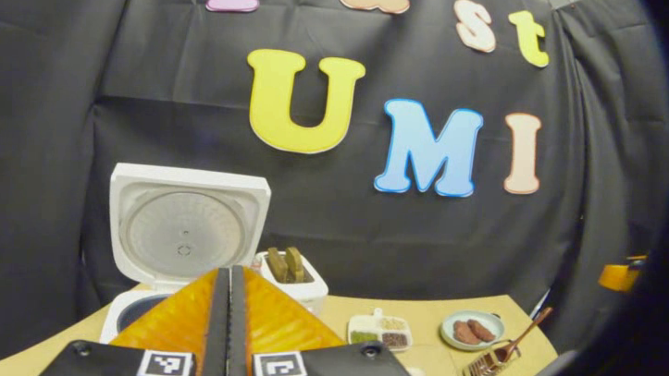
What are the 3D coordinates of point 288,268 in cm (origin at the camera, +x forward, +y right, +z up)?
(68.0, -9.8, -21.9)

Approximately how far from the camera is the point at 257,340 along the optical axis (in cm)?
8.5

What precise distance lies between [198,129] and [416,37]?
0.82 m

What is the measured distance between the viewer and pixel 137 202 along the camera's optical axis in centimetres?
37.4

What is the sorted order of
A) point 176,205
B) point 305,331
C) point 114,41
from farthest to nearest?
1. point 114,41
2. point 176,205
3. point 305,331

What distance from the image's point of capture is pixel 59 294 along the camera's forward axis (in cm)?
60.3

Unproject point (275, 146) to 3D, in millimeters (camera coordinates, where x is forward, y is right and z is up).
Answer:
(858, -175, 140)

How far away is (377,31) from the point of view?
2.831 ft

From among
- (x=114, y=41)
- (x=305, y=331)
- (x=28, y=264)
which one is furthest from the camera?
(x=114, y=41)

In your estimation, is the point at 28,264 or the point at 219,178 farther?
the point at 28,264

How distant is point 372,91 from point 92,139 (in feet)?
3.14

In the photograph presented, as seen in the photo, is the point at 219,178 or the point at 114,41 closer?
the point at 219,178

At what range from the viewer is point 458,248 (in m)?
0.99

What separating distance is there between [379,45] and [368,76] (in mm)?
133

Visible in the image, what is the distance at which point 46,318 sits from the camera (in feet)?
1.75

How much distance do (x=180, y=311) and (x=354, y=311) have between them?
2.637 ft

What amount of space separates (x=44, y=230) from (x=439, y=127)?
4.255ft

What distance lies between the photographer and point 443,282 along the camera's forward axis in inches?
39.37

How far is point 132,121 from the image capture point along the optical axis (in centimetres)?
76.7

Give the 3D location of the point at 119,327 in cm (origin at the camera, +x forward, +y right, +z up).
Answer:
(32.1, -29.5, -26.9)

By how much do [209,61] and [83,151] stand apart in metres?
0.55

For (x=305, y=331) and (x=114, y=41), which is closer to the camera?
(x=305, y=331)

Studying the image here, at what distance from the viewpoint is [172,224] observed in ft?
1.39
